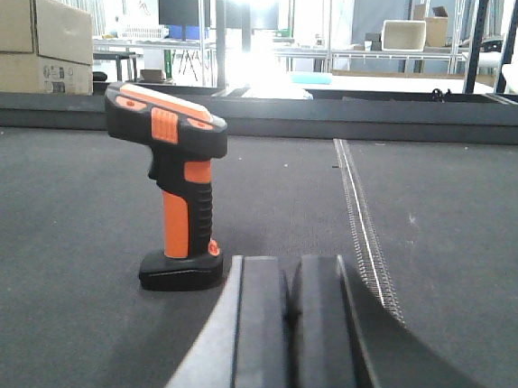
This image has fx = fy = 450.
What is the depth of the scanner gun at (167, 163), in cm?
40.8
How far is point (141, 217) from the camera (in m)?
0.57
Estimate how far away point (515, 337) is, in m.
0.36
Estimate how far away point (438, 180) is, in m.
0.73
